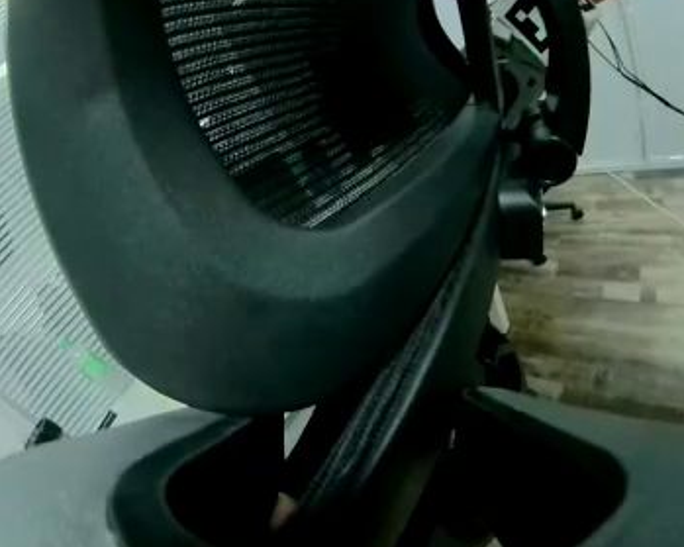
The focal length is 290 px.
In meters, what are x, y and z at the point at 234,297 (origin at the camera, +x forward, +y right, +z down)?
(0.056, -0.021, 0.005)

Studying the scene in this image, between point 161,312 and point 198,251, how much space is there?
0.014 meters

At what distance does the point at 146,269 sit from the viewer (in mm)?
51

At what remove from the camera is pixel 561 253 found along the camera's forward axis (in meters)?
1.214

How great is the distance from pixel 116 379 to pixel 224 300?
103.8 cm

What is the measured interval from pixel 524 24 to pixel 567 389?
1.091 meters

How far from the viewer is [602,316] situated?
899 mm

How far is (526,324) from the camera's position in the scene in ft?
3.609

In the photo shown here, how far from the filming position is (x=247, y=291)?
57 mm

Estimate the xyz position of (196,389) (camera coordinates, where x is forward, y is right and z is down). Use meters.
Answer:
(0.059, -0.031, 0.025)

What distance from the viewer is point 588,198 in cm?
131.2

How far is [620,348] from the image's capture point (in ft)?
2.575

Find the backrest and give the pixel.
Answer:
(273, 48)

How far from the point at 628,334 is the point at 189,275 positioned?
1.314m

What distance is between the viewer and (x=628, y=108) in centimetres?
103.7
